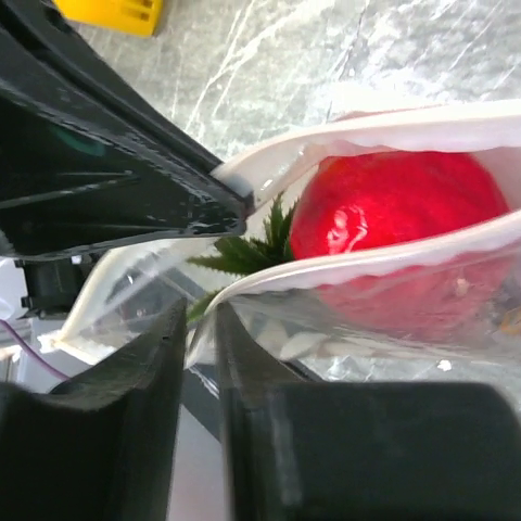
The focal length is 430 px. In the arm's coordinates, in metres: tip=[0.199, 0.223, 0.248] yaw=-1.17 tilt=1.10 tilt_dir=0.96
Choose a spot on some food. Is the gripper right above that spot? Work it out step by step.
Food: at (369, 201)
Going straight down, the gripper lands at: (444, 279)
Offset right in the picture ≈ 0.044 m (as if seen from straight overhead; perspective puts the point's pixel left of the landing spot)
Offset up in the picture ≈ 0.038 m
Picture right, in the arm's axes = (cos(yaw), sin(yaw)) = (cos(-1.17), sin(-1.17)) = (0.390, -0.921)
Picture up, in the arm's axes = (-sin(yaw), cos(yaw)) = (0.921, 0.390)
Move = offset right × picture right + offset up × picture up = 0.044 × (0.390, -0.921) + 0.038 × (0.921, 0.390) = (0.052, -0.026) m
Goal = tip + move = (0.199, 0.223) + (0.052, -0.026) = (0.251, 0.197) m
Length of the move = √(0.052² + (-0.026)²) = 0.058 m
Lined up (within 0.02 m)? 0.058 ≥ 0.02, so no
